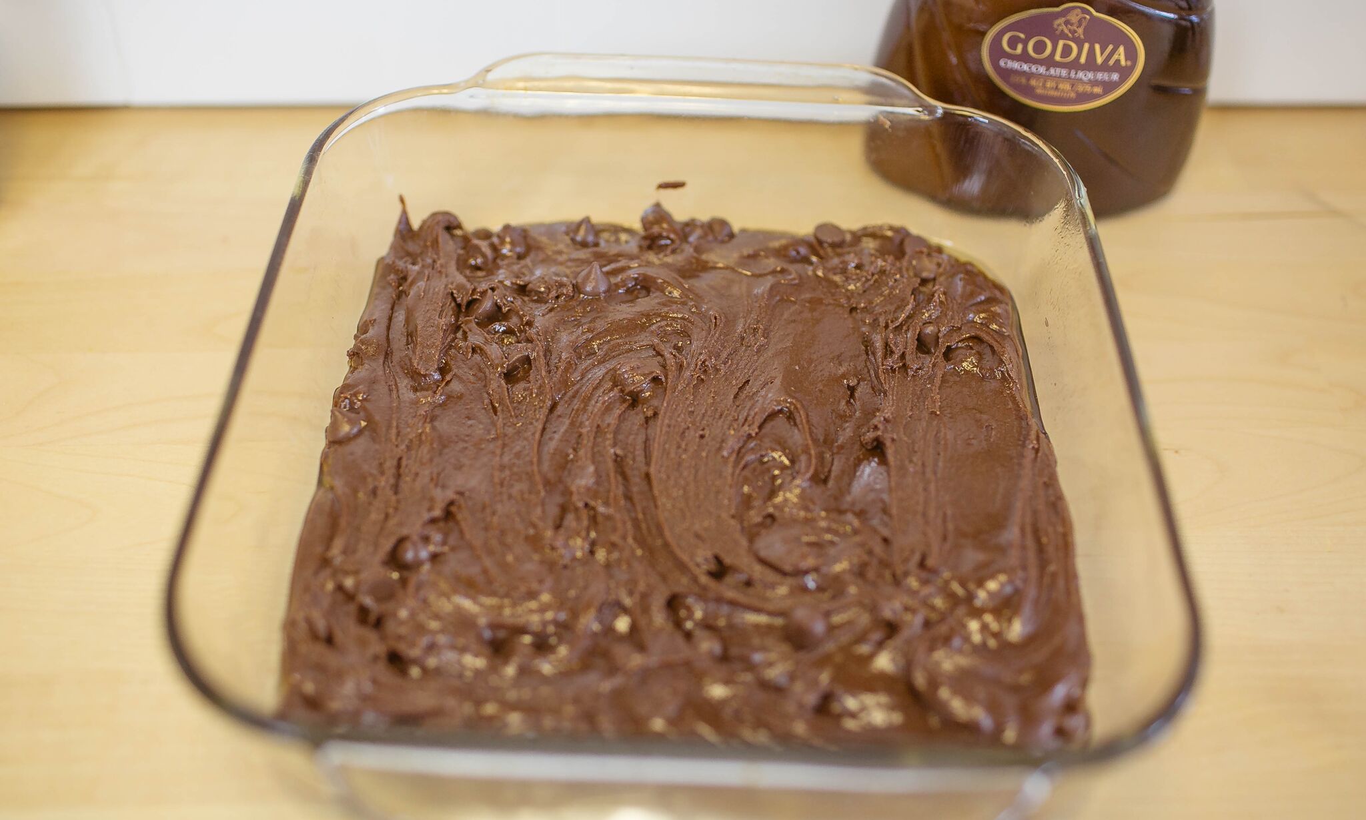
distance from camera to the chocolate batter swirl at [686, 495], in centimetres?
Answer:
roughly 39.4 centimetres
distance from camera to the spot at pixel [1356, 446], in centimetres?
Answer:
roughly 44.8 centimetres
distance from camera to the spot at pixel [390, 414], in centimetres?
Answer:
roughly 41.4 centimetres
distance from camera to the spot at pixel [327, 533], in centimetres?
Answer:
roughly 38.2 centimetres
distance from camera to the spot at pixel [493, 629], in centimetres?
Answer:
roughly 36.3 centimetres
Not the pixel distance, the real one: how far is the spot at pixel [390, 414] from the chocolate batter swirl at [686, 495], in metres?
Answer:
roughly 0.086 metres
